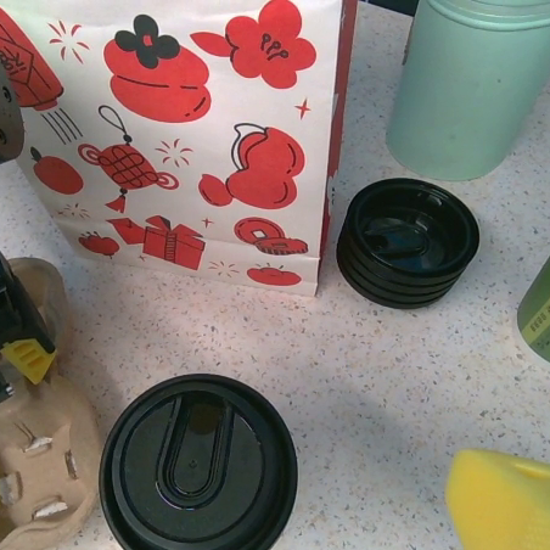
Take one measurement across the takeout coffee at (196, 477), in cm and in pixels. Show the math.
True size ≈ 8.6 cm
Opposite edges: (101, 477), (297, 477)
Apparent size = 297 − 101 = 196 px
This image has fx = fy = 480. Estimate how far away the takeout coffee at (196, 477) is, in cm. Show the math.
Depth = focal length × true size ÷ apparent size = 480 × 8.6 ÷ 196 = 21.1 cm
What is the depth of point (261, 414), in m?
0.214
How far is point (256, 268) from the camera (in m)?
0.358
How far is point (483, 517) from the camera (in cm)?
8.2
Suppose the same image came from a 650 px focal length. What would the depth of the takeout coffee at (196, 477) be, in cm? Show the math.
Depth = focal length × true size ÷ apparent size = 650 × 8.6 ÷ 196 = 28.5 cm
